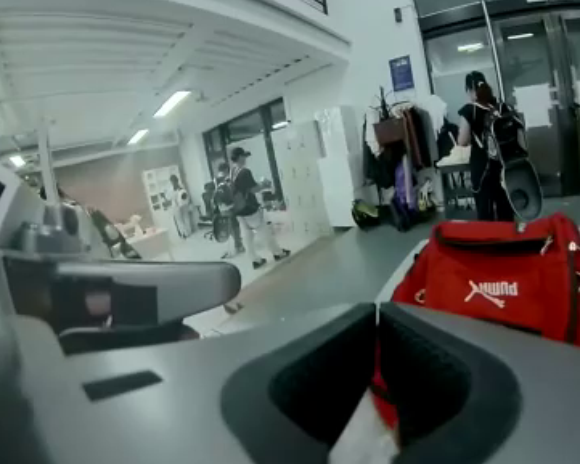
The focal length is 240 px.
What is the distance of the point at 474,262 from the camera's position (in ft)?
1.053

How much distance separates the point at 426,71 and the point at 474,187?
73.40 inches

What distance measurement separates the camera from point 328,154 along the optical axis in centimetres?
320.5

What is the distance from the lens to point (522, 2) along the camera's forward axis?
45.55 inches

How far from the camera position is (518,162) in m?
1.066

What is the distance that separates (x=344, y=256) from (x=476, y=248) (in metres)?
2.310

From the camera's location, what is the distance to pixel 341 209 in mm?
3257

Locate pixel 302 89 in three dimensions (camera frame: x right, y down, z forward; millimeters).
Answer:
(87, -2231, 3503)

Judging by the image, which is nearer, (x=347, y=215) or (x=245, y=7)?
(x=245, y=7)

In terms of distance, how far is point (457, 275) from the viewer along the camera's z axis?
321mm

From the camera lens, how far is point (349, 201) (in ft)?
10.213

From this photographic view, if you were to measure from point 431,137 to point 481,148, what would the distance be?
1.191 m

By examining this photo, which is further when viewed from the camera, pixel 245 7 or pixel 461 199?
pixel 461 199

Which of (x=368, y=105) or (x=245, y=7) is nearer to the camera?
(x=245, y=7)

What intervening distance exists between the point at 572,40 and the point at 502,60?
0.992 metres

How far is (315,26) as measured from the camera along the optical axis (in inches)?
90.17

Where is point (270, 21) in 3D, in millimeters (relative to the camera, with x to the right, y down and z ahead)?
(-338, -1959, 1898)

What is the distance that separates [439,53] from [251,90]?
3438mm

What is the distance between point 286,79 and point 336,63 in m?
1.027

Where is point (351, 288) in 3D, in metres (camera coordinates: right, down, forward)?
(0.479, 0.472, 1.980)

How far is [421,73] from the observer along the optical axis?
2253 millimetres
